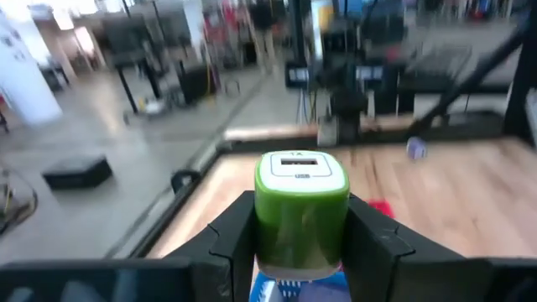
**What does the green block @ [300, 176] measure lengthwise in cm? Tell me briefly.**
The longest visible dimension of the green block @ [300, 176] is 4.4 centimetres.

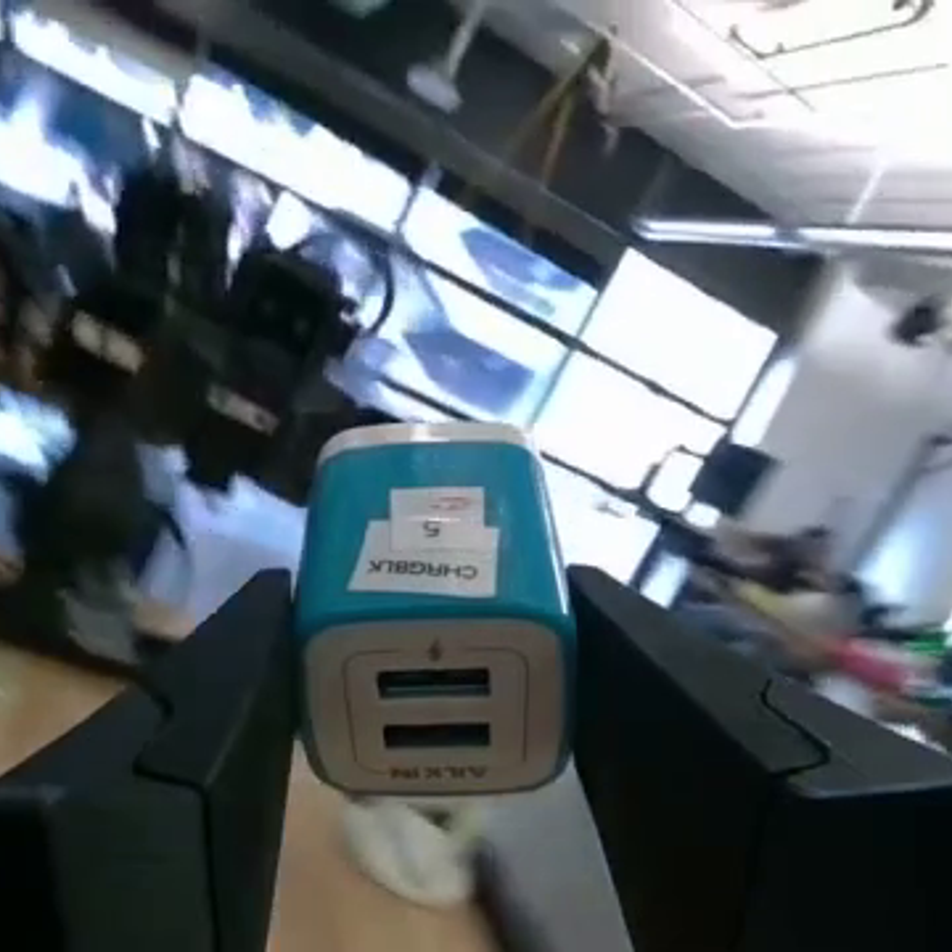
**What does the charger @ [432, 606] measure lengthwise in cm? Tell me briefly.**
The longest visible dimension of the charger @ [432, 606] is 4.6 centimetres.

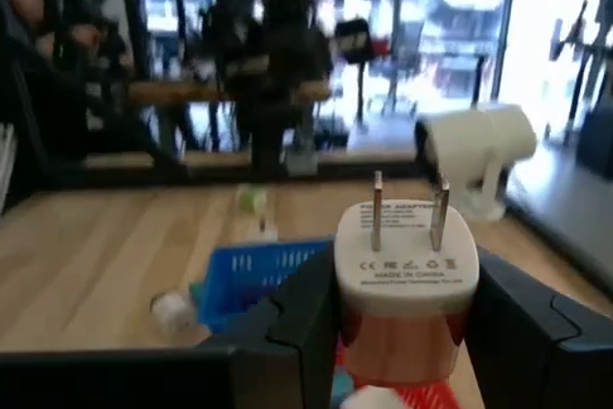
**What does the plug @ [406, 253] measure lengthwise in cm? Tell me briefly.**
The longest visible dimension of the plug @ [406, 253] is 4.3 centimetres.

